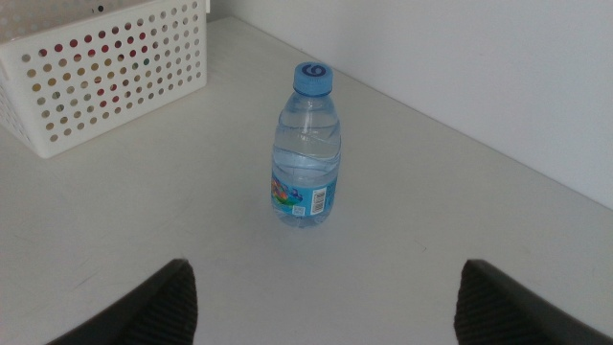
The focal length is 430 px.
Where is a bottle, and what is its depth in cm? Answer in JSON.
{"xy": [307, 134], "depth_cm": 36.4}
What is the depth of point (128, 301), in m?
0.091
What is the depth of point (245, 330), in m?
0.348
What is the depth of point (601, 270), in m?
0.429
